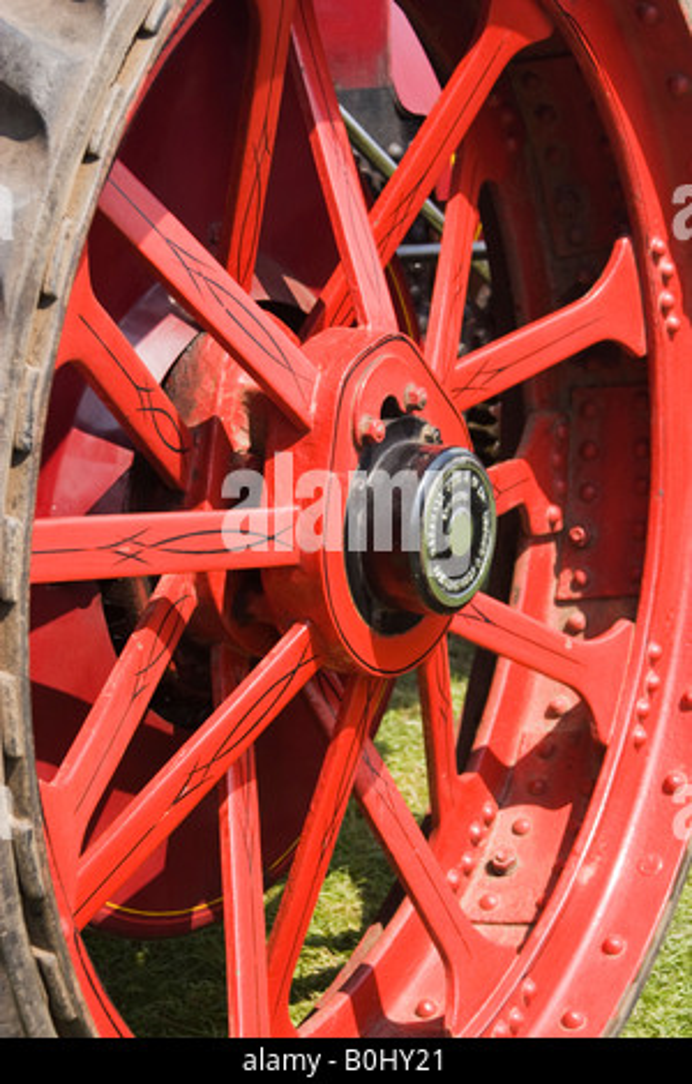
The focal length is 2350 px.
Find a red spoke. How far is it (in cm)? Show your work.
Position in the image: (243, 884)
Endpoints: (220, 649), (252, 1036)
Size in the image = √((252 − 220)² + (1036 − 649)²) = 388 px
Actual size ≈ 51.3 cm
Depth = focal length × actual size / size in the image = 2350 × 51.3 / 388 = 310.7 cm
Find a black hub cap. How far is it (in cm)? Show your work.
Position in the image: (418, 531)
Endpoints: (400, 630), (434, 446)
Size in the image = √((434 − 400)² + (630 − 446)²) = 187 px
Actual size ≈ 24.7 cm
Depth = focal length × actual size / size in the image = 2350 × 24.7 / 187 = 310.4 cm
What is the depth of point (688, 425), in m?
3.750
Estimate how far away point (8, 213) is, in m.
2.510
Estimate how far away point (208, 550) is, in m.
2.926
